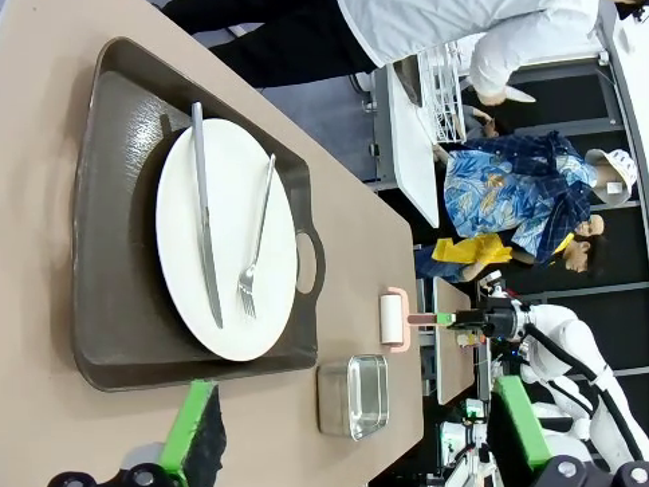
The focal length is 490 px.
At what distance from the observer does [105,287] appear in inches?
14.29

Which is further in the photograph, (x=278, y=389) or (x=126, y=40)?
(x=278, y=389)

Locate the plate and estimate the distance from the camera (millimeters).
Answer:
(224,235), 505 millimeters

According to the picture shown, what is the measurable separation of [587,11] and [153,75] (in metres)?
0.977

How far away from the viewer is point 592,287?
4.195 metres

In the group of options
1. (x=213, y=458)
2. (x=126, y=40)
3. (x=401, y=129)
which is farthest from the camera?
(x=401, y=129)

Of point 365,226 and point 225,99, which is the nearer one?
point 225,99

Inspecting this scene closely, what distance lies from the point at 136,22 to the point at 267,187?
0.249 meters

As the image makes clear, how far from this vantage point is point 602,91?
441.0 centimetres

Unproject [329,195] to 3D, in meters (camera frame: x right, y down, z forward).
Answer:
(0.008, -0.081, 0.818)

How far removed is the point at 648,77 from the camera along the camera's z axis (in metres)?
3.875

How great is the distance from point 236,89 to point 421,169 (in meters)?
1.139

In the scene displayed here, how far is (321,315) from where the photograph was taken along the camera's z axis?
73.1 cm

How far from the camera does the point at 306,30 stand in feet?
3.542

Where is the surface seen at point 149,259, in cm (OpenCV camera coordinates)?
(-15.6, 1.4, 41.6)

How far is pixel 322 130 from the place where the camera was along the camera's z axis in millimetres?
2591

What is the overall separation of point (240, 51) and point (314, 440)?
3.076 ft

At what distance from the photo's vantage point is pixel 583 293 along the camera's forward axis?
166.52 inches
